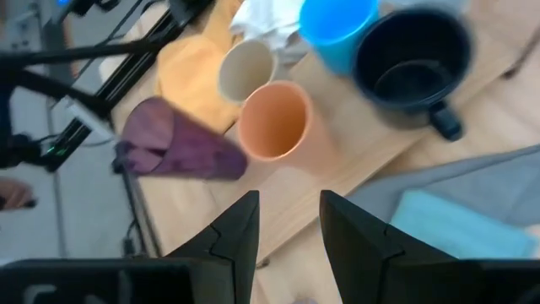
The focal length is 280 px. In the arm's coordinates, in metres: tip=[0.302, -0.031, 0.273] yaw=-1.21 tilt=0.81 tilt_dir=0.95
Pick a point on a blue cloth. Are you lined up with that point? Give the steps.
Blue cloth: at (460, 231)
Where the gripper would land if it went straight down: (383, 222)
Gap right in the image ≈ 0.073 m
Gap up in the image ≈ -0.010 m
Image right, in the arm's axes = (cos(yaw), sin(yaw)) = (cos(-1.21), sin(-1.21)) = (0.353, -0.936)
Image up, in the arm's axes = (-sin(yaw), cos(yaw)) = (0.936, 0.353)
Move = gap right * image right + gap up * image up = 0.073 * (0.353, -0.936) + (-0.010) * (0.936, 0.353) = (0.016, -0.072) m
Goal = tip + move = (0.302, -0.031) + (0.016, -0.072) = (0.318, -0.103) m
Distance to move = sqrt(0.016^2 + (-0.072)^2) = 0.074 m
Lined up (within 0.02 m)? 0.074 >= 0.02, so no
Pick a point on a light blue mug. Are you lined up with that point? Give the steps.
Light blue mug: at (336, 20)
Where the gripper would land if it went straight down: (383, 222)
Gap right in the image ≈ -0.017 m
Gap up in the image ≈ 0.229 m
Image right, in the arm's axes = (cos(yaw), sin(yaw)) = (cos(-1.21), sin(-1.21)) = (0.353, -0.936)
Image up, in the arm's axes = (-sin(yaw), cos(yaw)) = (0.936, 0.353)
Move = gap right * image right + gap up * image up = -0.017 * (0.353, -0.936) + 0.229 * (0.936, 0.353) = (0.208, 0.097) m
Goal = tip + move = (0.302, -0.031) + (0.208, 0.097) = (0.510, 0.066) m
Distance to move = sqrt(0.208^2 + 0.097^2) = 0.230 m
Lined up (within 0.02 m)? 0.230 >= 0.02, so no
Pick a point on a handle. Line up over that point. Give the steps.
Handle: at (445, 122)
Where the gripper would land if it went straight down: (383, 222)
Gap right in the image ≈ 0.070 m
Gap up in the image ≈ 0.083 m
Image right, in the arm's axes = (cos(yaw), sin(yaw)) = (cos(-1.21), sin(-1.21)) = (0.353, -0.936)
Image up, in the arm's axes = (-sin(yaw), cos(yaw)) = (0.936, 0.353)
Move = gap right * image right + gap up * image up = 0.070 * (0.353, -0.936) + 0.083 * (0.936, 0.353) = (0.102, -0.036) m
Goal = tip + move = (0.302, -0.031) + (0.102, -0.036) = (0.404, -0.067) m
Distance to move = sqrt(0.102^2 + (-0.036)^2) = 0.108 m
Lined up already (within 0.02 m)? 0.108 >= 0.02, so no
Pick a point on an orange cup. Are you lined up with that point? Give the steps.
Orange cup: at (283, 135)
Where the gripper would land if it went straight down: (383, 222)
Gap right in the image ≈ -0.083 m
Gap up in the image ≈ 0.093 m
Image right, in the arm's axes = (cos(yaw), sin(yaw)) = (cos(-1.21), sin(-1.21)) = (0.353, -0.936)
Image up, in the arm's axes = (-sin(yaw), cos(yaw)) = (0.936, 0.353)
Move = gap right * image right + gap up * image up = -0.083 * (0.353, -0.936) + 0.093 * (0.936, 0.353) = (0.058, 0.111) m
Goal = tip + move = (0.302, -0.031) + (0.058, 0.111) = (0.360, 0.080) m
Distance to move = sqrt(0.058^2 + 0.111^2) = 0.125 m
Lined up (within 0.02 m)? 0.125 >= 0.02, so no
